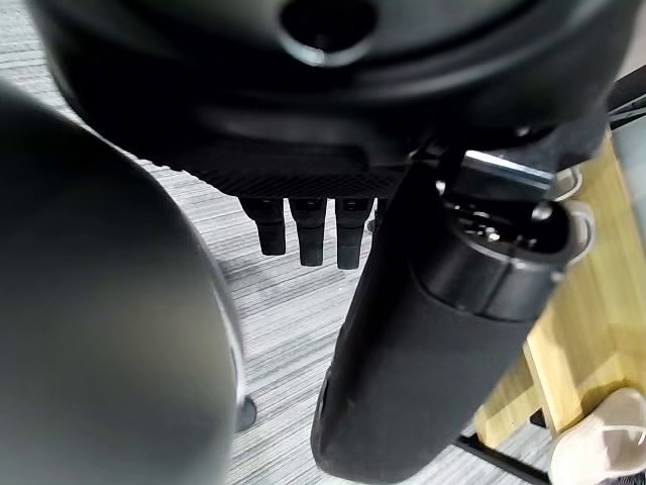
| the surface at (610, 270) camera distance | 0.489 m |
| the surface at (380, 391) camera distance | 0.061 m |
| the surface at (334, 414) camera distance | 0.072 m |
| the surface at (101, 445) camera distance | 0.062 m |
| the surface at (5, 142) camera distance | 0.060 m |
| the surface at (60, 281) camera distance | 0.060 m |
